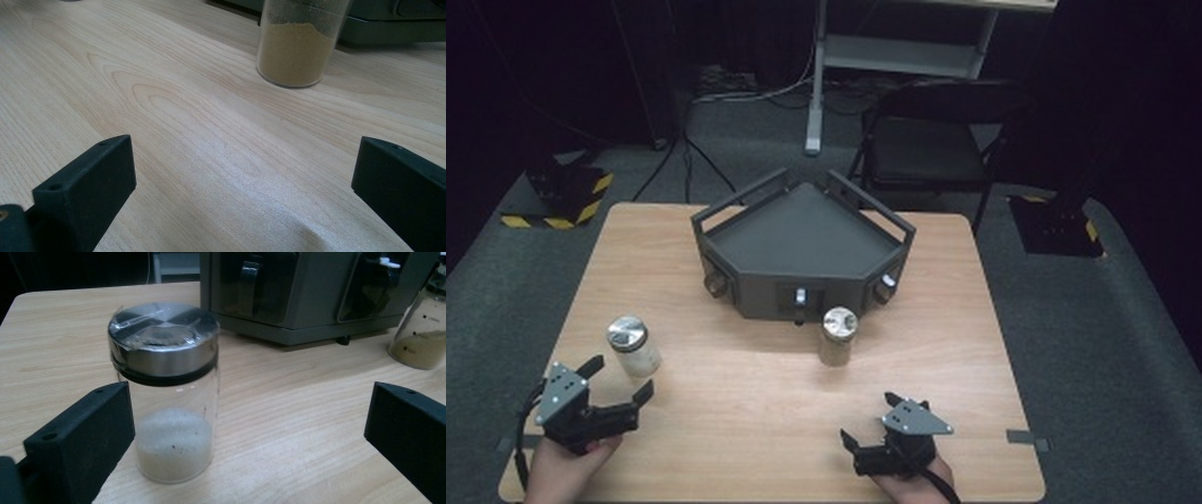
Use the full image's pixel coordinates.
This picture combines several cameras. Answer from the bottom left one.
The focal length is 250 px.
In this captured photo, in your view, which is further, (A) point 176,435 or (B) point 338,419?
(B) point 338,419

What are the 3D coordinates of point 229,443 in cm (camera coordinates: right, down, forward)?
(0.5, 4.7, 17.6)

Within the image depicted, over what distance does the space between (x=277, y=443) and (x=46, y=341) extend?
25.1 centimetres

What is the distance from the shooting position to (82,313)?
306 millimetres

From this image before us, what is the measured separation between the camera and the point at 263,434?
185mm

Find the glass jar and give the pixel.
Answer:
(166, 394)

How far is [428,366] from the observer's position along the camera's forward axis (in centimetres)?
25.8

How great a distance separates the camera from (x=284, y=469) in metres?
0.164

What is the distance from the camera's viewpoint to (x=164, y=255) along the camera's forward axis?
71.48 inches

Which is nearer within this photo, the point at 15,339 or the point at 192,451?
the point at 192,451

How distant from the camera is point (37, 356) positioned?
0.766 feet

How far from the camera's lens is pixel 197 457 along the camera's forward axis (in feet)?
0.470

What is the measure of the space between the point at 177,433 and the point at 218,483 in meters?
0.050

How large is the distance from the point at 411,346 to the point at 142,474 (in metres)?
0.287

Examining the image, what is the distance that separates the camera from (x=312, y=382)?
0.234 meters

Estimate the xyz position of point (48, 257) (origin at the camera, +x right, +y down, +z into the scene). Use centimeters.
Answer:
(-78.2, -54.1, 109.4)

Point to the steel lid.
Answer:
(164, 337)

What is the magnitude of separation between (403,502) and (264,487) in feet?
0.280

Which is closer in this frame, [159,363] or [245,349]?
[159,363]
